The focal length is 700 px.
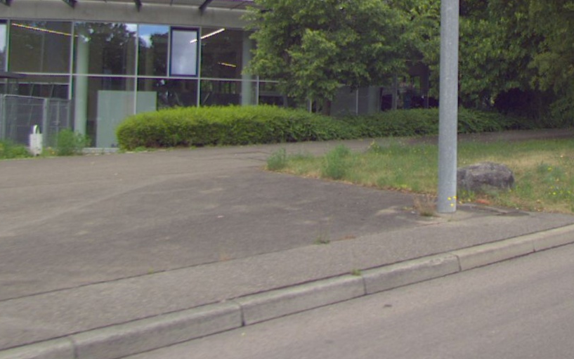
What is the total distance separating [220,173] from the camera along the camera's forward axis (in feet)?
36.1

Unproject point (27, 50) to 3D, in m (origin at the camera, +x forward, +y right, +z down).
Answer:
(35.82, -12.95, -6.25)

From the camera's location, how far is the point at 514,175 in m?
9.25

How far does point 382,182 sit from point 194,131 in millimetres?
7360

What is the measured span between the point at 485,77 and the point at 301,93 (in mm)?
6473

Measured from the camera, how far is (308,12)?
1837 cm

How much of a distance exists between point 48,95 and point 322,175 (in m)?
17.8

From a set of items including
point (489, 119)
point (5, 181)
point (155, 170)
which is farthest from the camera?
point (489, 119)

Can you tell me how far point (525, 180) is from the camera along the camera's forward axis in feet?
29.0

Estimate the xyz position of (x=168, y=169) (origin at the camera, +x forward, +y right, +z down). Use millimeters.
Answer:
(11628, -1895, -171)

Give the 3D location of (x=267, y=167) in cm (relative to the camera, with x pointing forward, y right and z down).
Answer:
(1171, -31, -20)

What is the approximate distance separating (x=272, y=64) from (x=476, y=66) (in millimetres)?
7197

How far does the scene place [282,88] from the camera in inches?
821

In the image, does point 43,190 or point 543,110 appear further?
point 543,110

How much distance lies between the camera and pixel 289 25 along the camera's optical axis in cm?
1946

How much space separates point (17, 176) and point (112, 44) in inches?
1468

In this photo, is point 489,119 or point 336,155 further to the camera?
point 489,119

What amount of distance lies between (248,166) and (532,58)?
10.1 meters

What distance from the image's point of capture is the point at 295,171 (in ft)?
36.2

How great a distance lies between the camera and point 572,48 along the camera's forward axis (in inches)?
707

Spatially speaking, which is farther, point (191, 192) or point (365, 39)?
point (365, 39)

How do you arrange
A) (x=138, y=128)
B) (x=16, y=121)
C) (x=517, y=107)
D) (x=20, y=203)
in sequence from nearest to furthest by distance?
(x=20, y=203) < (x=138, y=128) < (x=16, y=121) < (x=517, y=107)

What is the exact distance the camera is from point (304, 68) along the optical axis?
18.1 m
